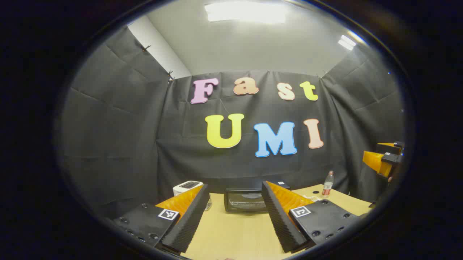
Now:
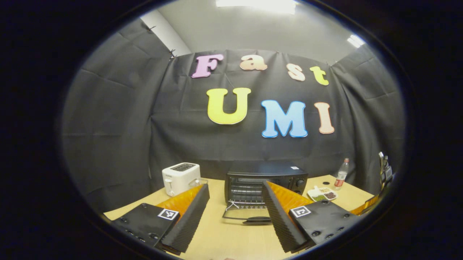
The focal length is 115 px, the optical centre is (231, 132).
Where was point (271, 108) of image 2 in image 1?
[263, 131]
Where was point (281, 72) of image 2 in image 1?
[272, 92]
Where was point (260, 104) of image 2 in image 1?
[253, 128]
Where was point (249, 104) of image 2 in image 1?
[243, 129]
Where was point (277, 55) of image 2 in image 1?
[268, 74]
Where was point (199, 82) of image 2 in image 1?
[198, 107]
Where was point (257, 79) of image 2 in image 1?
[250, 103]
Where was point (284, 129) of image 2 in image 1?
[275, 148]
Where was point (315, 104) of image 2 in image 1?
[304, 122]
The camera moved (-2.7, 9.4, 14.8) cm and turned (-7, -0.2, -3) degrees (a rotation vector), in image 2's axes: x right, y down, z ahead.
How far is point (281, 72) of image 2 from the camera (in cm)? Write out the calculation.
In image 1: (272, 92)
Lens distortion: too large to triangulate
Depth ≈ 94.9 cm
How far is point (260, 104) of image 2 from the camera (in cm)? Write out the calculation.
In image 1: (253, 128)
Lens distortion: too large to triangulate
Depth ≈ 90.9 cm
